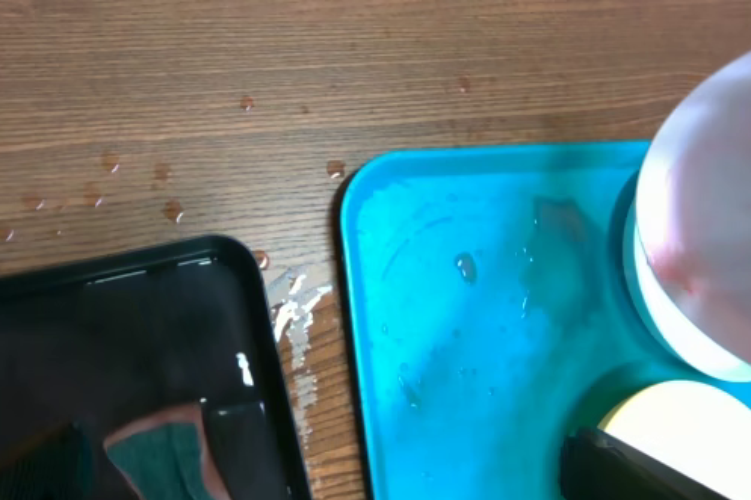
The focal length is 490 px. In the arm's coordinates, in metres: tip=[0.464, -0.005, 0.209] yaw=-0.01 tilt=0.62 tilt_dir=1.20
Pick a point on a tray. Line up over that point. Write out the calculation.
Tray: at (503, 348)
Where the gripper would land: (238, 368)
Gap right in the picture ~ 0.183 m
Gap up in the picture ~ 0.014 m
Picture right, in the arm's axes = (cos(yaw), sin(yaw)) = (cos(-0.01), sin(-0.01)) = (1.000, -0.010)
Picture up, in the arm's axes = (-sin(yaw), cos(yaw)) = (0.010, 1.000)
Move = gap right * picture right + gap up * picture up = 0.183 * (1.000, -0.010) + 0.014 * (0.010, 1.000) = (0.183, 0.012) m
Goal = tip + move = (0.464, -0.005) + (0.183, 0.012) = (0.647, 0.007) m
Length of the move = sqrt(0.183**2 + 0.012**2) = 0.183 m
Lined up before moving (within 0.02 m)? 0.183 >= 0.02, so no
